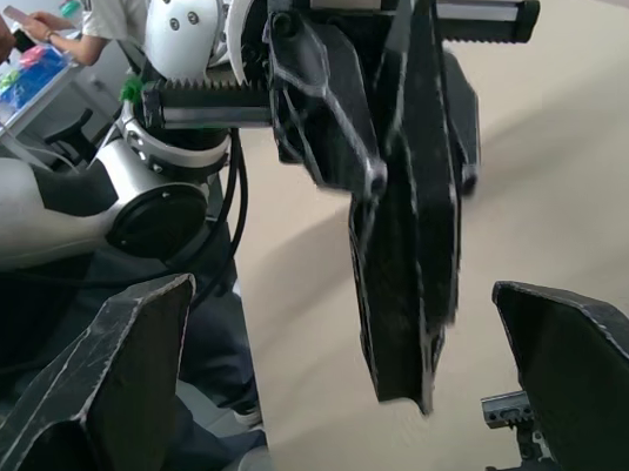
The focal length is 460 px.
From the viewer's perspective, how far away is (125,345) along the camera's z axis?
0.224 feet

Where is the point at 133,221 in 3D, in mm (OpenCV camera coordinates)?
(-120, -9, 307)

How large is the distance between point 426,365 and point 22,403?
7.0cm

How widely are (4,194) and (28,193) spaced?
0.012 metres

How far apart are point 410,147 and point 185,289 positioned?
5.5 centimetres

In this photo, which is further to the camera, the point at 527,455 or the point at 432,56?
the point at 527,455

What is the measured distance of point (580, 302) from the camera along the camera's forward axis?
0.077 metres

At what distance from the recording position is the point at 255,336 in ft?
1.188

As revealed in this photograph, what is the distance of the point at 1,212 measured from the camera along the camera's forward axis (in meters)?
0.263

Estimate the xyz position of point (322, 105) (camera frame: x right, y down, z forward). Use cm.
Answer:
(0.2, -2.6, 9.1)

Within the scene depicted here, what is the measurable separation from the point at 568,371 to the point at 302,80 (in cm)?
7.7

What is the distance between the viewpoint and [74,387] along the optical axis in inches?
2.42

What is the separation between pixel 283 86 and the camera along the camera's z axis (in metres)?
0.108

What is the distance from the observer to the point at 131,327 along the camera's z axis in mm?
71

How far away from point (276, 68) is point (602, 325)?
0.085m

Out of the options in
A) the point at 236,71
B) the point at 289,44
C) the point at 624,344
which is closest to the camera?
the point at 624,344

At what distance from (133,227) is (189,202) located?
4.1 centimetres

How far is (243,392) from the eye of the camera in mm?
961

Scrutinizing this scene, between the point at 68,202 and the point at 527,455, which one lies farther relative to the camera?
the point at 68,202

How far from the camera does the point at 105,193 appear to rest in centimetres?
30.0

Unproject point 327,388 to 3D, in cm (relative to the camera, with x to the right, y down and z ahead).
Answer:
(0.9, 10.1, 30.6)

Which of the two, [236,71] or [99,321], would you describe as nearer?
[99,321]

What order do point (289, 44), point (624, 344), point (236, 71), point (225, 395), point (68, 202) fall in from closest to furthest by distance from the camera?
1. point (624, 344)
2. point (289, 44)
3. point (236, 71)
4. point (68, 202)
5. point (225, 395)
